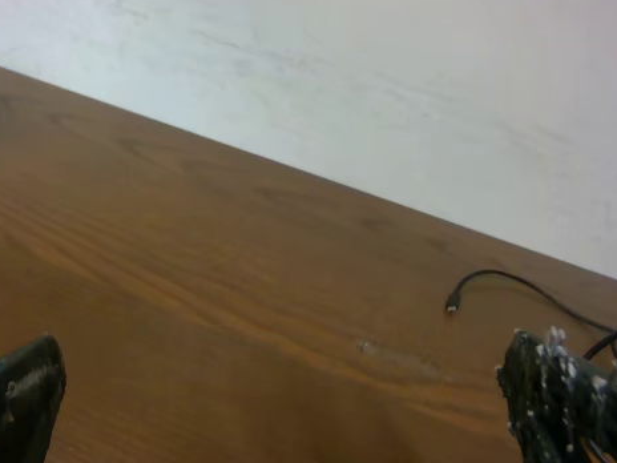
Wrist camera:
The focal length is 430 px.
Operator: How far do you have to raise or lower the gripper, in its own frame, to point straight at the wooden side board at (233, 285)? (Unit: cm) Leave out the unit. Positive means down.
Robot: 13.9
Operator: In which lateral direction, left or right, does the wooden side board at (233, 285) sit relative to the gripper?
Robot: left
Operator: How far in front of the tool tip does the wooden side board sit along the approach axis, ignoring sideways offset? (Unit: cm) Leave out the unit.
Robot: 25.3
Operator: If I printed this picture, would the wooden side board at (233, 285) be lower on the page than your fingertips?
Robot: no
